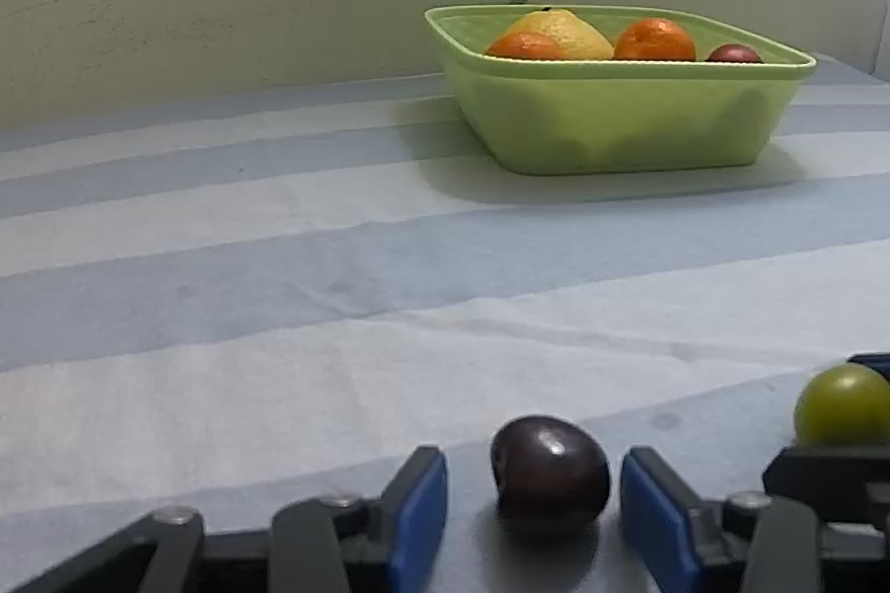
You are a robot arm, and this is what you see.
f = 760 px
If the robot turned its wrist camera as little as possible so that the green fruit at <847, 405> ended up dead centre, would it turn right or left? Answer in JSON.
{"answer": "right"}
In a depth map from this camera where larger values mean farther, would the small red fruit at <733, 54> have a larger value than the green fruit at <847, 405>? Answer in JSON.
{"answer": "yes"}
Would 'it's to the right of the yellow lemon' be a correct hint for locating the small red fruit at <733, 54> in this photo? Answer in JSON.
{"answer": "yes"}
Trimming the image from the top edge downward, which of the yellow lemon or the dark plum stays visible longer? Answer in JSON.
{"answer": "the dark plum"}
If this photo were flipped vertically, which side of the small red fruit at <733, 54> would the yellow lemon appear on, right or left? Answer in JSON.
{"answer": "left"}
If someone pokes the right side of the dark plum from the camera's perspective, does it slide closer or farther with respect to the green fruit at <847, 405>? Answer in JSON.
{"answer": "farther"}
